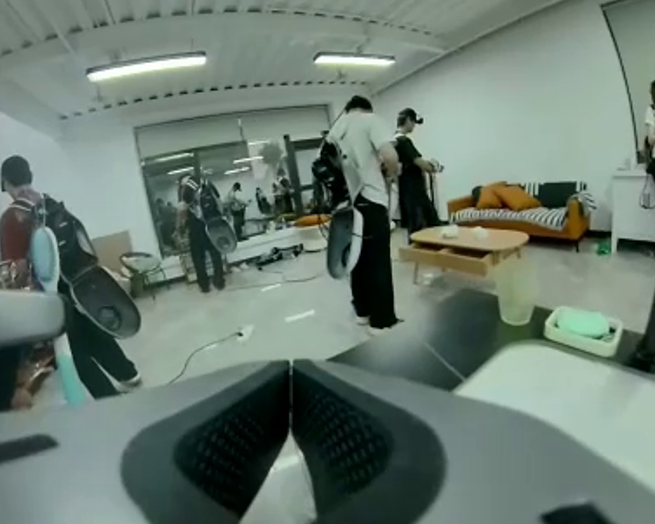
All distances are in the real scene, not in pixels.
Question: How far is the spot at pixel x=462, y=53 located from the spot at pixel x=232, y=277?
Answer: 458.0 centimeters

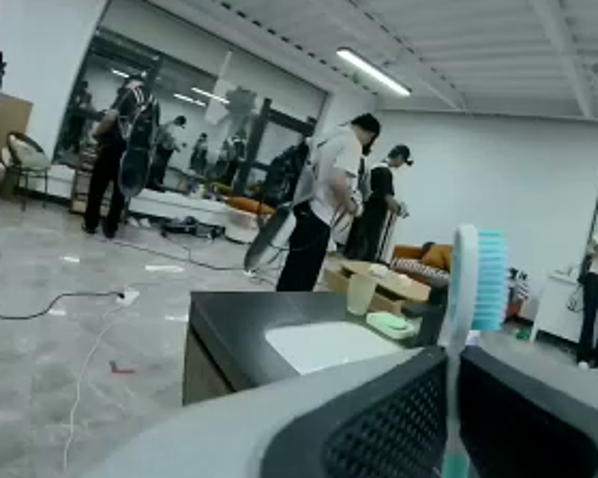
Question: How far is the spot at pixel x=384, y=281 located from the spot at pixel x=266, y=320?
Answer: 186.6 centimeters

